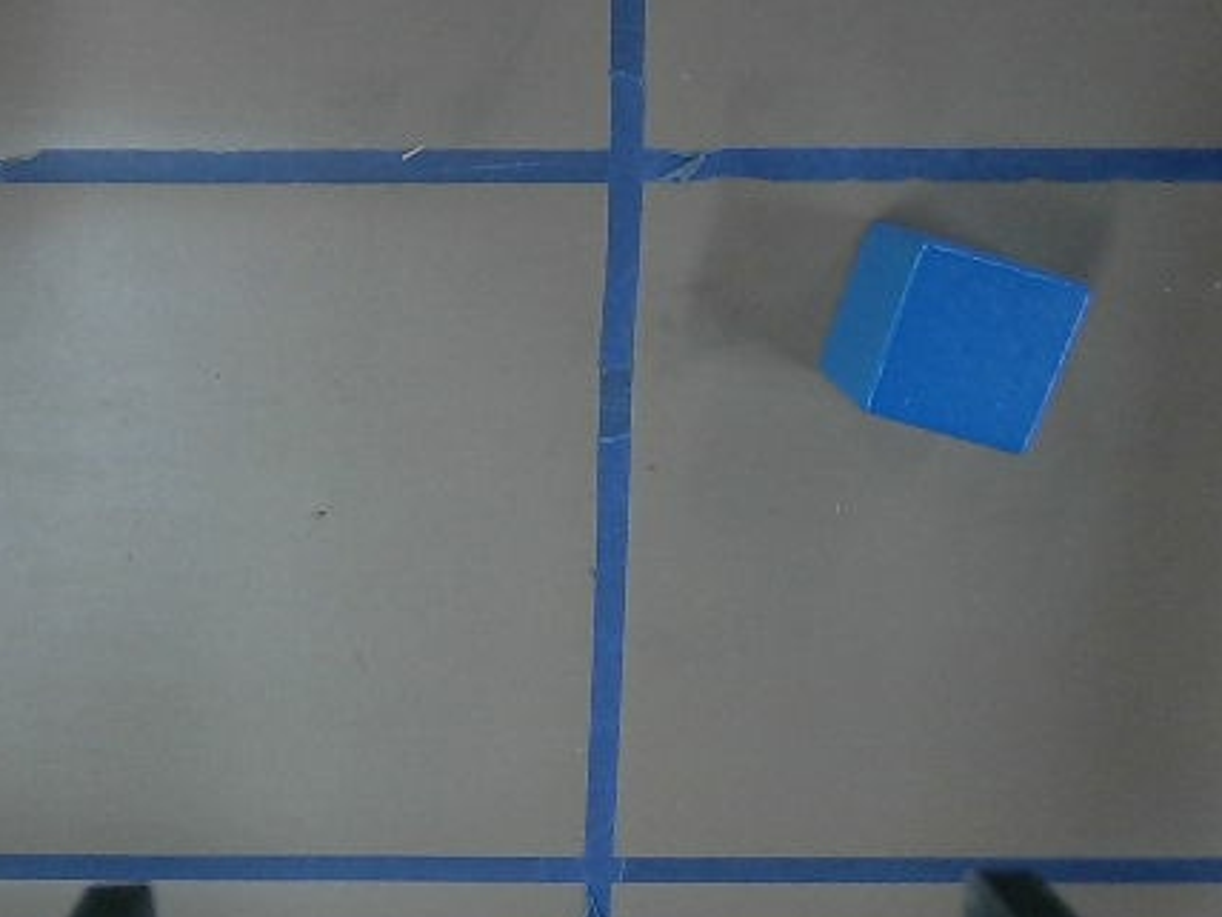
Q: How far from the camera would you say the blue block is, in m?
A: 0.356
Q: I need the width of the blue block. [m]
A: 0.063
